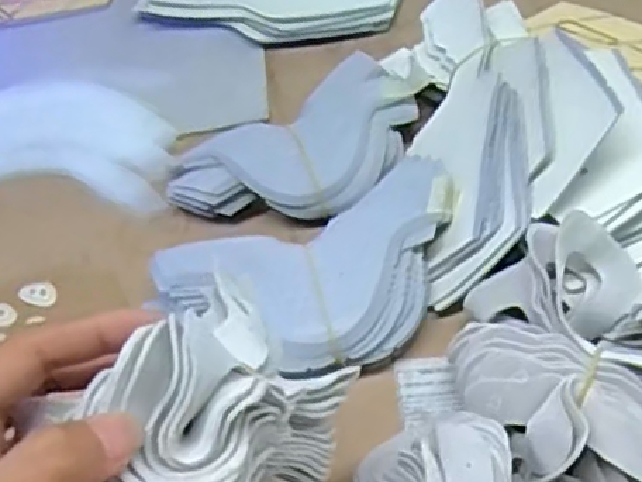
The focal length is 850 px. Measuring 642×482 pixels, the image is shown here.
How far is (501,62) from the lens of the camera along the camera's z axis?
0.53m

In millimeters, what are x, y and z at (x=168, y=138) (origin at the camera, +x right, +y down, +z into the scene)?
(-106, -71, 591)

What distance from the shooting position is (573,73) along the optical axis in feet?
1.58

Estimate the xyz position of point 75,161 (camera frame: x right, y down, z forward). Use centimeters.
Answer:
(-16.9, -5.5, 58.3)

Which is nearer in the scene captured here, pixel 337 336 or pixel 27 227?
pixel 337 336

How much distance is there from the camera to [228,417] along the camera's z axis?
252 millimetres

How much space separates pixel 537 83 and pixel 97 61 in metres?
0.35

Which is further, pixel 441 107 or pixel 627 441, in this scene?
pixel 441 107

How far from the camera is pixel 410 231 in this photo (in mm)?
473

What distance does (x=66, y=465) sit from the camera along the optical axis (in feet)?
0.74

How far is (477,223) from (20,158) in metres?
0.32

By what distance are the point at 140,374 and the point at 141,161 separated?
0.35 metres

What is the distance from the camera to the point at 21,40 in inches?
27.17

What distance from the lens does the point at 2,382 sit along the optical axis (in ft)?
0.83

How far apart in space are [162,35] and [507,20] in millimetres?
272

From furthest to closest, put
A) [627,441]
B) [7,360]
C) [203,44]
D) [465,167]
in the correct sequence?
1. [203,44]
2. [465,167]
3. [627,441]
4. [7,360]

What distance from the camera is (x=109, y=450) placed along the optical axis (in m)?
0.24

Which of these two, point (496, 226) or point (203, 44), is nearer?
point (496, 226)

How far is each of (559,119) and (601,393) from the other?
0.16 metres

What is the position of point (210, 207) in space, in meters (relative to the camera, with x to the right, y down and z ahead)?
(-0.069, -0.021, 0.530)

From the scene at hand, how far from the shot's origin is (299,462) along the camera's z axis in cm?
33.0

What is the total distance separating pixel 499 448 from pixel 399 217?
6.16 inches

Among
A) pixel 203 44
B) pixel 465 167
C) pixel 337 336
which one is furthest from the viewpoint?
pixel 203 44
